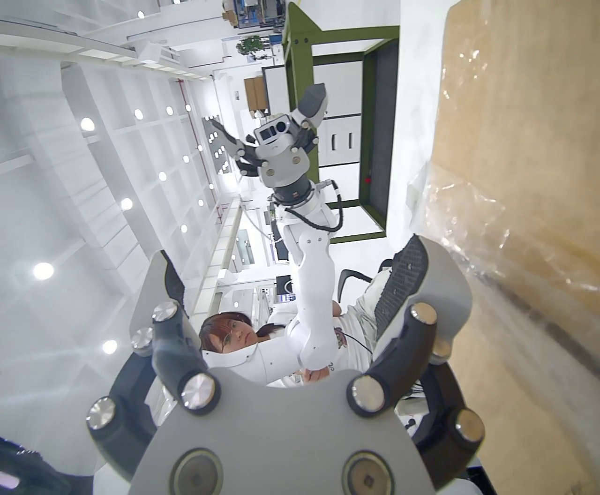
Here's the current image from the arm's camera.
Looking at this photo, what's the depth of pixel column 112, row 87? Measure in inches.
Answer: 157.5 in
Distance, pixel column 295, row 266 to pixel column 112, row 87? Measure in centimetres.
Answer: 578.3 cm
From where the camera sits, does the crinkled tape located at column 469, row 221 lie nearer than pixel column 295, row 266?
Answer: Yes
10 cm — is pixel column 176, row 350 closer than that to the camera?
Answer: Yes
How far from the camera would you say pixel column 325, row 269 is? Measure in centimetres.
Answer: 41.3 cm
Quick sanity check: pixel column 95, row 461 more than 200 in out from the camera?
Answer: No
